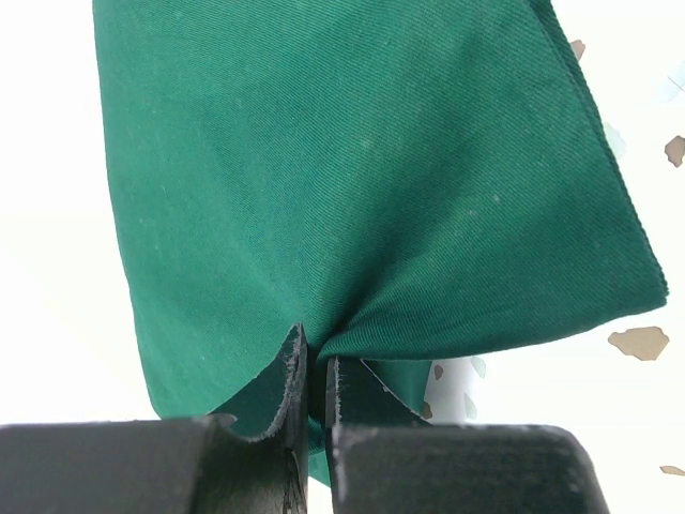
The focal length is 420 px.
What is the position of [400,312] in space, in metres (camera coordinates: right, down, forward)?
(0.013, 0.013, 0.108)

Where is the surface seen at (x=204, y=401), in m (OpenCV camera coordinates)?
(-0.069, 0.067, 0.198)

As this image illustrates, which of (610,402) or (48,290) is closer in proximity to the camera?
(610,402)

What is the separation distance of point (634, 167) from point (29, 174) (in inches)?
21.13

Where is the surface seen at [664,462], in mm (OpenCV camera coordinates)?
(129, 83, 169)

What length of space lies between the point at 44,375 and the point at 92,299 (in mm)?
177

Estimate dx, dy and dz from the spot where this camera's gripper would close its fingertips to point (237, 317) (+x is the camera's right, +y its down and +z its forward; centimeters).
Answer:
(-3.7, -0.2, 1.8)

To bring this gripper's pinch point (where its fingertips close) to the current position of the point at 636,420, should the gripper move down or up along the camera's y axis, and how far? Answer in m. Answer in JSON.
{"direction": "down", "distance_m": 0.042}

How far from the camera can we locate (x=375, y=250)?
0.110 m

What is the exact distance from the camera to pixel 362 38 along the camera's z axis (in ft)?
0.371

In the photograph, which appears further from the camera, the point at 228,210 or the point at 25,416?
the point at 25,416

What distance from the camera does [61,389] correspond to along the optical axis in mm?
519

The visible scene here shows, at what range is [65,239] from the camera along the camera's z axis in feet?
1.419

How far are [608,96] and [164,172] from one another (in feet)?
0.610

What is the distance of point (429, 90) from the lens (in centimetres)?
10.2

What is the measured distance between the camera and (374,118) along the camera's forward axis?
0.109 meters

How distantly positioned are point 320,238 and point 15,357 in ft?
1.908

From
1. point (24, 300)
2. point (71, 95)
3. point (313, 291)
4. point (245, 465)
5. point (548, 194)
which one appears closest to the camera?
point (245, 465)

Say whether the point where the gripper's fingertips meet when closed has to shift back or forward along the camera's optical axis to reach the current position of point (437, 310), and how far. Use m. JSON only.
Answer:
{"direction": "back", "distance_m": 0.043}

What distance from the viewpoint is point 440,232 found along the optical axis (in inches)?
4.08

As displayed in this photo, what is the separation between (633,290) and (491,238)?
31mm

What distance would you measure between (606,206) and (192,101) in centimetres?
15.9

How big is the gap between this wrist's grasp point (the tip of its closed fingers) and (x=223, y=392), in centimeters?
6.8

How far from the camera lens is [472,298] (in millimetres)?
102

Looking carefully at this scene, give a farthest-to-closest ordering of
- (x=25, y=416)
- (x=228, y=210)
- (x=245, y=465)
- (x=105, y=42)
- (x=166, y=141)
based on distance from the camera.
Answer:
(x=25, y=416)
(x=105, y=42)
(x=166, y=141)
(x=228, y=210)
(x=245, y=465)

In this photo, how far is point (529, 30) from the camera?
0.089m

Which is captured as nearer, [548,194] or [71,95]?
[548,194]
